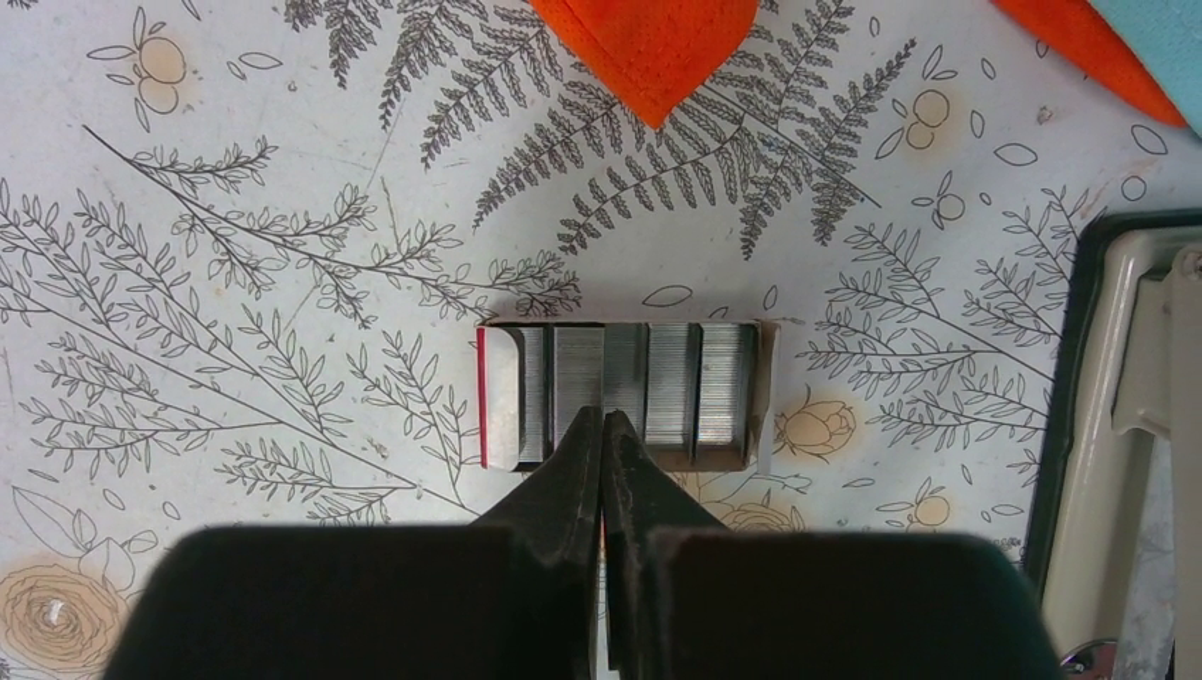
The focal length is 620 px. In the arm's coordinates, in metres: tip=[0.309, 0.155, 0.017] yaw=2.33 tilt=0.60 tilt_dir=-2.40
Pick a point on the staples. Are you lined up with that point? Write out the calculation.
Staples: at (673, 390)
Spot straight below the gripper: (603, 401)
Offset right in the picture ≈ 0.018 m
Offset up in the picture ≈ 0.007 m
Picture right, in the arm's axes = (cos(yaw), sin(yaw)) = (cos(2.33), sin(2.33)) = (-0.688, 0.725)
Picture up, in the arm's axes = (-sin(yaw), cos(yaw)) = (-0.725, -0.688)
Move = offset right · picture right + offset up · picture up = 0.018 · (-0.688, 0.725) + 0.007 · (-0.725, -0.688) = (-0.017, 0.008) m
Target = tip + move = (0.309, 0.155) + (-0.017, 0.008) = (0.292, 0.163) m
Length of the move = √((-0.017)² + 0.008²) = 0.019 m
Lined up (within 0.02 m)? 0.019 < 0.02, so yes
